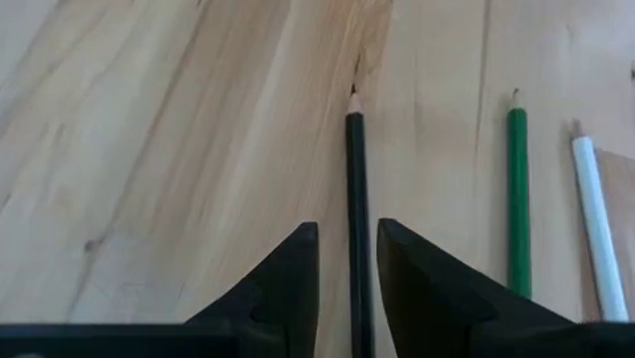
Say the depth of the dark pencil located at (357, 240). I need it in inches. Digits only.
5.7
Depth check: which is nearer the camera, the point at (408, 182) or the point at (4, 295)?
point at (4, 295)
What depth would a depth sensor at the camera report for the point at (4, 202)? I need it in inches. Digits only.
5.1
I'd like the distance from the camera to the point at (293, 216). I need it in inches. Digits only.
5.7
How far away does the point at (401, 93) sit from the point where this was shot? I need it in inches. Digits only.
6.9
Let me know the depth of the point at (108, 7). I need it in inches. Digits only.
6.4
